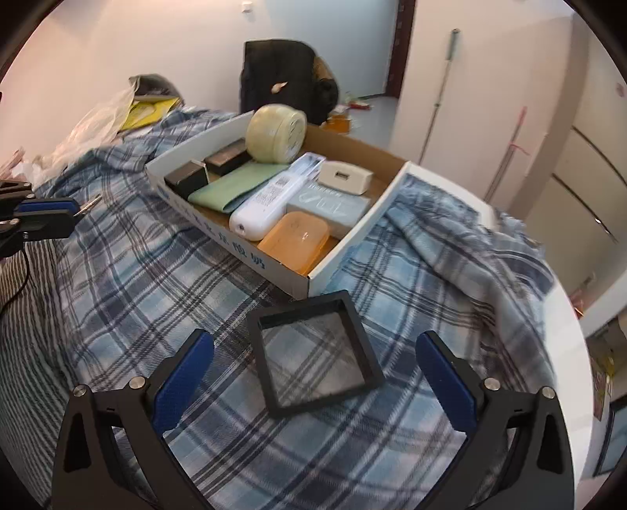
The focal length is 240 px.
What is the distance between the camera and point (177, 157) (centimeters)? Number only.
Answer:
24.4
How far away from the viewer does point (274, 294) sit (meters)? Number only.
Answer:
0.175
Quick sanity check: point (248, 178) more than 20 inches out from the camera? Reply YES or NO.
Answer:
NO.
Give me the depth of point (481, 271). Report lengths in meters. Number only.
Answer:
0.153
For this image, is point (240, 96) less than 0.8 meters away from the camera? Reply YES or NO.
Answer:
NO.
